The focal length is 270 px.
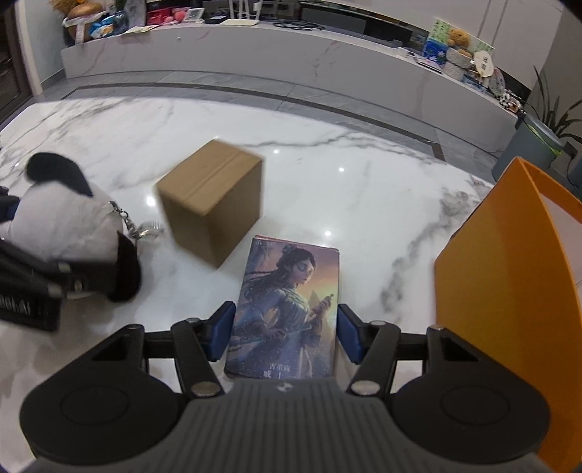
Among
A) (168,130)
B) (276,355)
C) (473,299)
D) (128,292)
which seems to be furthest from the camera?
(168,130)

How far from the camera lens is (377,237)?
0.211 meters

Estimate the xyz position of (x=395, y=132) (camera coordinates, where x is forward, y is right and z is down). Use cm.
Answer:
(111.4, 50.4, -51.3)

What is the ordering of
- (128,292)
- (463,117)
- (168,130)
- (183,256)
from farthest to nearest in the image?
1. (463,117)
2. (168,130)
3. (183,256)
4. (128,292)

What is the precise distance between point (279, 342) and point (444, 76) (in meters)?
1.485

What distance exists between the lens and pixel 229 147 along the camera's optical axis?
16.7 centimetres

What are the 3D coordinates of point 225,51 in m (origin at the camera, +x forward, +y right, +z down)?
(1.193, -0.339, -1.055)

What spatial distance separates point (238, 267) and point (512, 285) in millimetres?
168

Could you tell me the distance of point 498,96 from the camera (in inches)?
40.22

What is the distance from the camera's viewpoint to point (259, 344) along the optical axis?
0.377 feet

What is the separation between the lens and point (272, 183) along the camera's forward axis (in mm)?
234

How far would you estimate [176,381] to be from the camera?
0.132 metres

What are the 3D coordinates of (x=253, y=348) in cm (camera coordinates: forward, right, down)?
(11.3, -1.5, 4.7)

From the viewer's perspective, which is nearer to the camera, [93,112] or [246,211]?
[246,211]

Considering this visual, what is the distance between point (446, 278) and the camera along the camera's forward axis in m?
0.173

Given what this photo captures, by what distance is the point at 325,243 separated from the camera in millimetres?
202

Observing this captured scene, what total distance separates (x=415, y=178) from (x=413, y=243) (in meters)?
0.094

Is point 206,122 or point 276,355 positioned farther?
point 206,122

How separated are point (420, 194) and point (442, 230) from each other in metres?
0.045

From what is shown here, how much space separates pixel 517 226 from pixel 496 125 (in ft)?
5.081

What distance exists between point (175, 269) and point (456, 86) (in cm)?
149.3

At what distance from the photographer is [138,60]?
4.203ft

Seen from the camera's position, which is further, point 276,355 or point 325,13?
point 325,13
